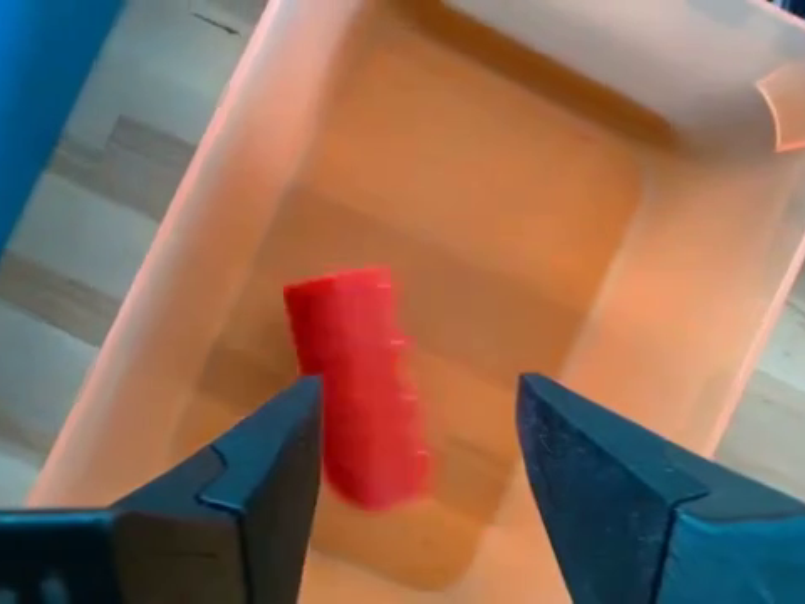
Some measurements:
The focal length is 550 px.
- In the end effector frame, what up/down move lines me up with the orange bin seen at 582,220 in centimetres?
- up: 1.8 cm
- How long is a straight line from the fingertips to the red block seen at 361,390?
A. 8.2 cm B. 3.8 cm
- B. 3.8 cm
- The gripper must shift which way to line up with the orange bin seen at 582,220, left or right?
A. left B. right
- B. right
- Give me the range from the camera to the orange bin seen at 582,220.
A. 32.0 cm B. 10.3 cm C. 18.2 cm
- C. 18.2 cm
